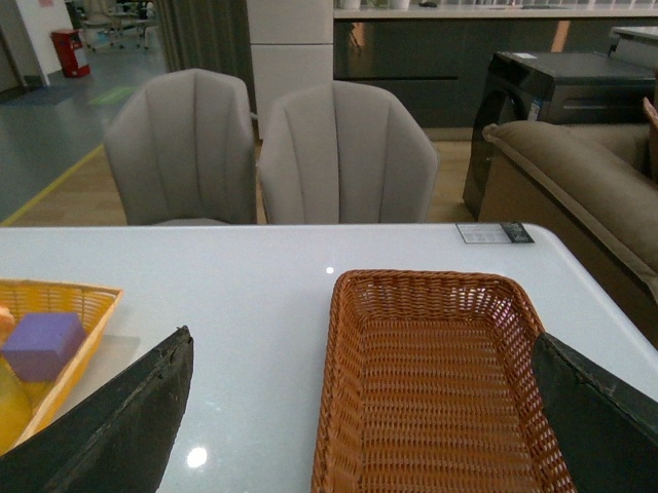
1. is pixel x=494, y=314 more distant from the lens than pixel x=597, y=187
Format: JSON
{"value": false}
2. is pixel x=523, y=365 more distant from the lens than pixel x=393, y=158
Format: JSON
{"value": false}
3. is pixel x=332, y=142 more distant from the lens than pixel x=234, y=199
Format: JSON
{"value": false}
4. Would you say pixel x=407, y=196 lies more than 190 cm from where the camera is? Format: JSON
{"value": false}
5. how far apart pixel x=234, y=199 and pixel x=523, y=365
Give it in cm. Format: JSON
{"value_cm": 97.7}
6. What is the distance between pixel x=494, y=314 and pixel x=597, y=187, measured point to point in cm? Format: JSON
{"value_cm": 78.2}
